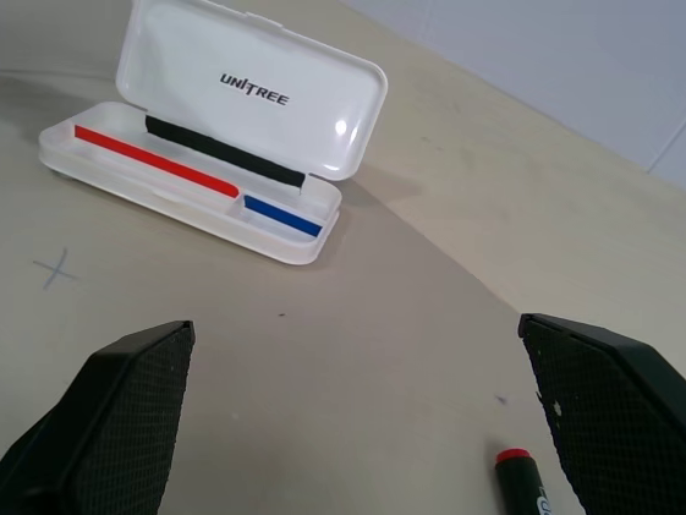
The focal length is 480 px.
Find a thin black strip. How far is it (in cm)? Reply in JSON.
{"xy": [192, 140], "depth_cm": 34.3}
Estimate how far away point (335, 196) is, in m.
0.355
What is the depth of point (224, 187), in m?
0.311
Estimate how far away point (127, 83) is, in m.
0.335
